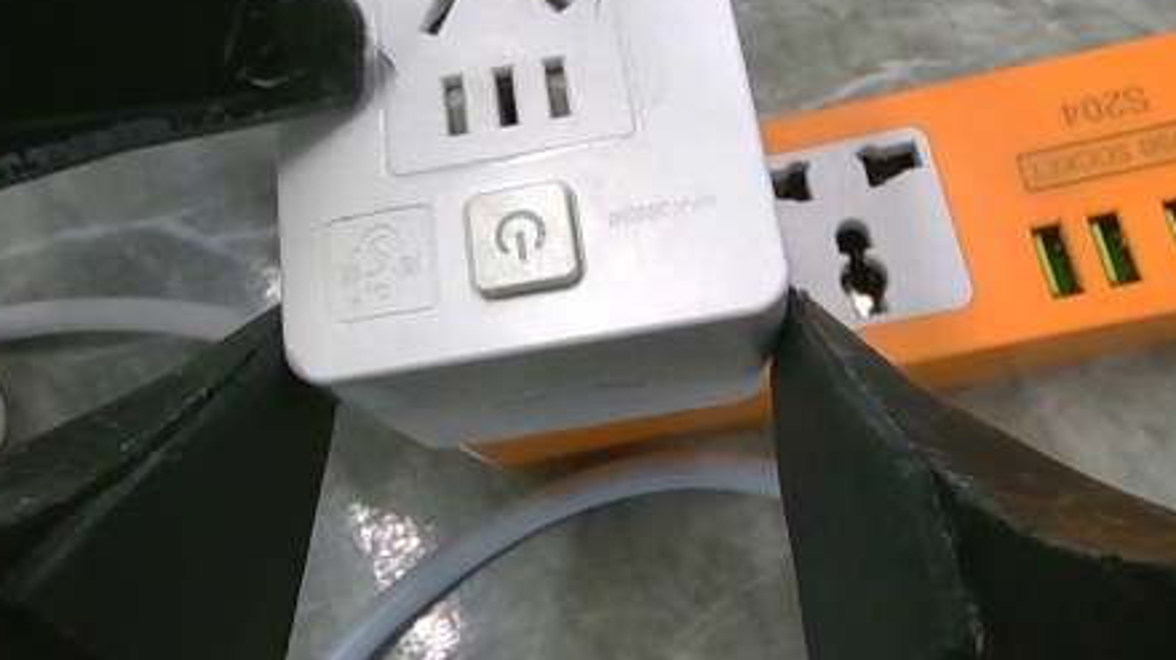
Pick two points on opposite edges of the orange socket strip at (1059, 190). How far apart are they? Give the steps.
Actual size ≈ 5.1 cm
Endpoints: (1033, 66), (1095, 353)
Size in pixels = √((1095 − 1033)² + (353 − 66)²) = 294 px
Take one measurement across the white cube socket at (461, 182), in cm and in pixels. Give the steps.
Actual size ≈ 5.6 cm
Endpoints: (283, 212), (757, 133)
Size in pixels = √((757 − 283)² + (212 − 133)²) = 481 px
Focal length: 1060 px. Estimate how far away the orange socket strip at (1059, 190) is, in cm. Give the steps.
Depth = focal length × actual size ÷ size in pixels = 1060 × 5.1 ÷ 294 = 18.4 cm
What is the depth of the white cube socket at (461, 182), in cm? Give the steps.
Depth = focal length × actual size ÷ size in pixels = 1060 × 5.6 ÷ 481 = 12.3 cm
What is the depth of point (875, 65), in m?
0.226
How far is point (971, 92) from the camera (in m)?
0.188
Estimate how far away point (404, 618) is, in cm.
20.0
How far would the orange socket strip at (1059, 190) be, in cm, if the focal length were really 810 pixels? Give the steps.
Depth = focal length × actual size ÷ size in pixels = 810 × 5.1 ÷ 294 = 14.1 cm
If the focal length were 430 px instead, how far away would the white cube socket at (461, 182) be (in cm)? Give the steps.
Depth = focal length × actual size ÷ size in pixels = 430 × 5.6 ÷ 481 = 5.0 cm
